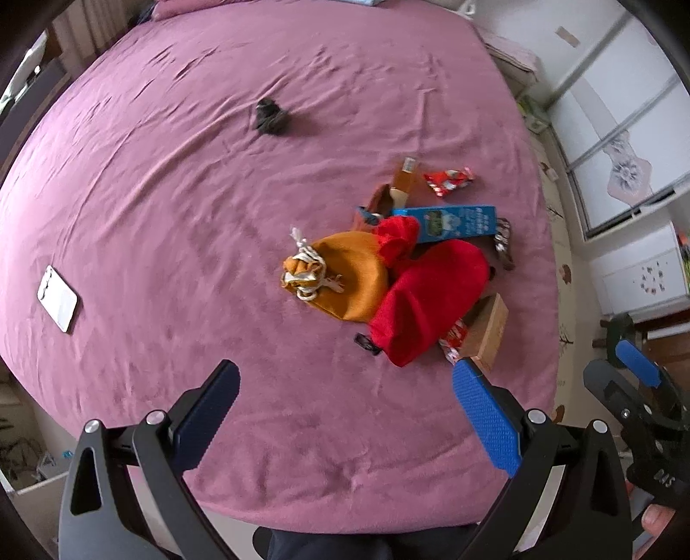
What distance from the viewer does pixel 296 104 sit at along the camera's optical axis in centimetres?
41.5

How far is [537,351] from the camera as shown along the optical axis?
37.8 centimetres

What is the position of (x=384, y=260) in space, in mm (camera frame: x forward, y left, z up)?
(303, -44, 32)

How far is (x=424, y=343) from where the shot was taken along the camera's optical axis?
1.014ft

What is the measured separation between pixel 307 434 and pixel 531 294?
438 millimetres

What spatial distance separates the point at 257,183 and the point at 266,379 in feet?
0.923

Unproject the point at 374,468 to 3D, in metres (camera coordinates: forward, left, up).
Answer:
(0.292, -0.037, -0.238)

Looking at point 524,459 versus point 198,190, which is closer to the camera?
point 524,459

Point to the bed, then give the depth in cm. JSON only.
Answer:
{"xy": [173, 180], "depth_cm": 34.3}

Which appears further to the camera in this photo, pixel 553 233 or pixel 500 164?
pixel 553 233

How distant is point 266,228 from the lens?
13.81 inches

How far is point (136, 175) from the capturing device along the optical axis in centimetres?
33.4

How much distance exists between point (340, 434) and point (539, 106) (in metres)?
2.401

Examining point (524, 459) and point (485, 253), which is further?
point (485, 253)

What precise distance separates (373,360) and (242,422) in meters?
0.188

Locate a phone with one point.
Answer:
(57, 297)

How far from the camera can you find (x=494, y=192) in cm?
43.6

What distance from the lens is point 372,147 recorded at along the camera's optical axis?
41.1 centimetres

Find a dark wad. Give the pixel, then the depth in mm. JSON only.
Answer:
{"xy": [270, 117], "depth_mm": 360}

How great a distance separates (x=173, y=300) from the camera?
30.7cm
